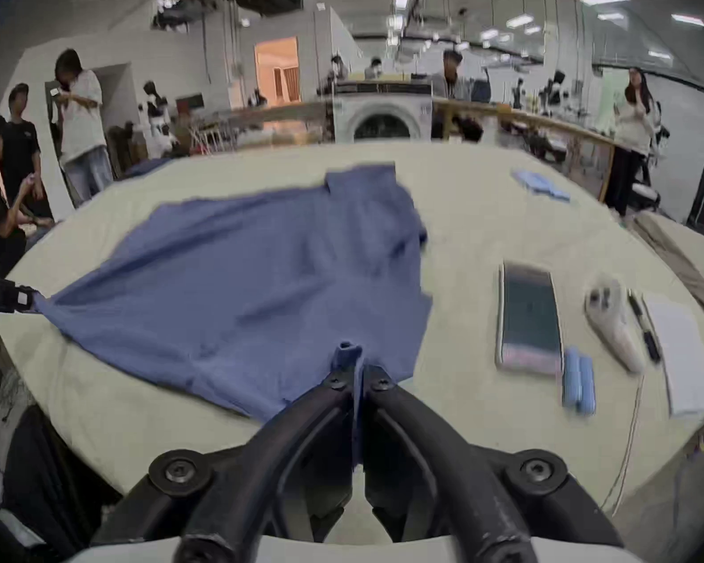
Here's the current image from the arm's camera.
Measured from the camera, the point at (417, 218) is 0.38 metres away.
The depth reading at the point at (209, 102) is 4.38 metres.
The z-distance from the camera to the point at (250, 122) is 1.41 metres.
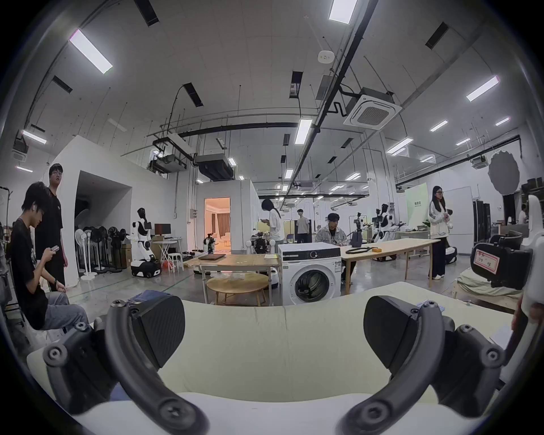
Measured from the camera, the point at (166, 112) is 4.25 metres away.
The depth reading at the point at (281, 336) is 0.61 metres.
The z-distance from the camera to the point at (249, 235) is 6.33 metres.
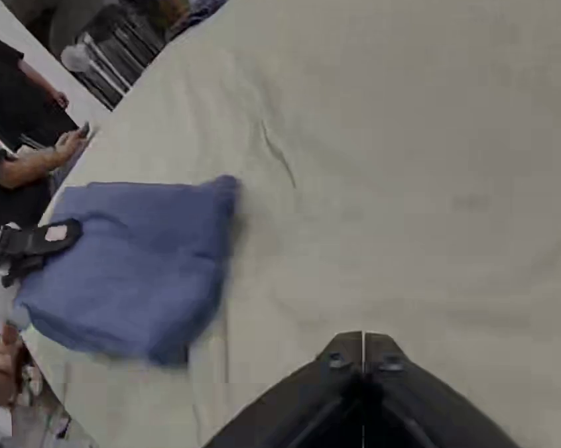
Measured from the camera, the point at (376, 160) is 0.26 metres away.
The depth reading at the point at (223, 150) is 0.42 metres.
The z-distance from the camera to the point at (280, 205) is 0.31 metres.
